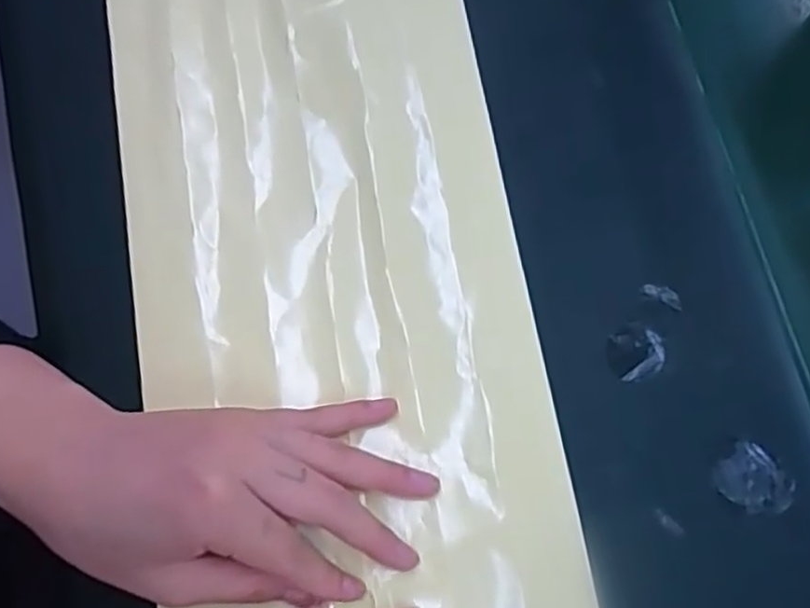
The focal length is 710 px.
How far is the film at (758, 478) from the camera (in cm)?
28.8
